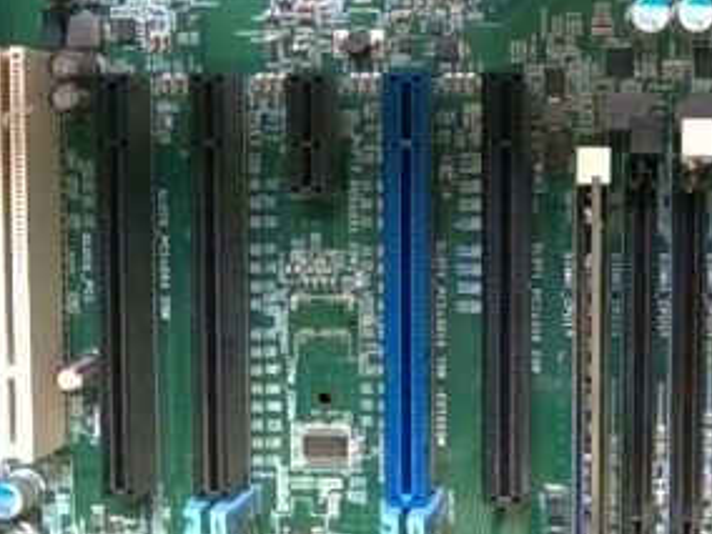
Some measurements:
<question>I need to know: is the ram @ (595, 362) over 46 cm from the camera? Reply YES or NO.</question>
<answer>NO</answer>
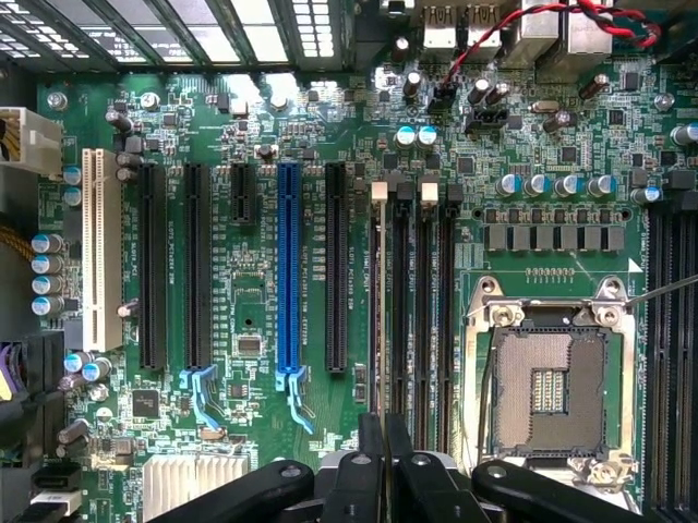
<question>I need to know: is the open CPU socket @ (551, 381) over 10 cm from the camera? Reply YES or NO.</question>
<answer>YES</answer>
